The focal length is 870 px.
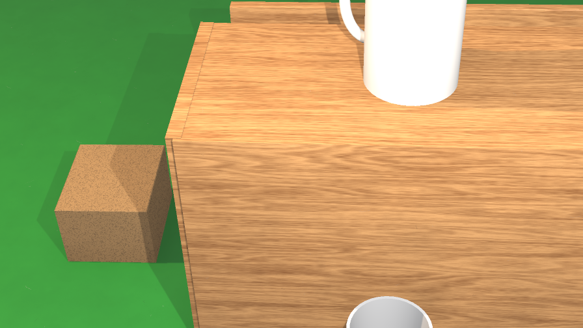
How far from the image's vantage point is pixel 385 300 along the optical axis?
2.692 feet

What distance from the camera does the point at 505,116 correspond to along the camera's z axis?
736 mm

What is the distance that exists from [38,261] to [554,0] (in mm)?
927

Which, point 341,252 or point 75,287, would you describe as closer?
point 341,252

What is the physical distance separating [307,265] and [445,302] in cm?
13.8

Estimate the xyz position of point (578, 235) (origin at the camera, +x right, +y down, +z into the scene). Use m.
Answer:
(0.250, 0.062, 0.757)

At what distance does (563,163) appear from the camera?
708 millimetres

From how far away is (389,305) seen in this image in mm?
823

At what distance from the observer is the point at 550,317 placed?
826mm

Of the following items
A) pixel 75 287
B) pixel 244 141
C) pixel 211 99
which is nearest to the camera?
pixel 244 141

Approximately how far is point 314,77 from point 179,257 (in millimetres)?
316

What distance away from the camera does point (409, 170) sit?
0.725 m

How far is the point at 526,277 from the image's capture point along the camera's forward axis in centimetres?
79.4

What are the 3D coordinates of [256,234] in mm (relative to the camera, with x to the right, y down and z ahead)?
(-32, 64, 786)

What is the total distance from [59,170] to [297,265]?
45.2cm

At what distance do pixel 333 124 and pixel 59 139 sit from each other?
1.854ft

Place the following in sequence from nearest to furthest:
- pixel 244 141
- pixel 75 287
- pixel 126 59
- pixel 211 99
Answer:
pixel 244 141 < pixel 211 99 < pixel 75 287 < pixel 126 59

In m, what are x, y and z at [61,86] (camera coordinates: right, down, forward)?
(-0.338, -0.113, 1.278)

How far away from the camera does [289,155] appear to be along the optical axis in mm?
725

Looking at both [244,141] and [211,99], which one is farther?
[211,99]

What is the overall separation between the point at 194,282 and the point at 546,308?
334mm

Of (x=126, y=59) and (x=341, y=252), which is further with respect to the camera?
(x=126, y=59)

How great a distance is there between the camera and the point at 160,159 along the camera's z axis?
1.011 metres
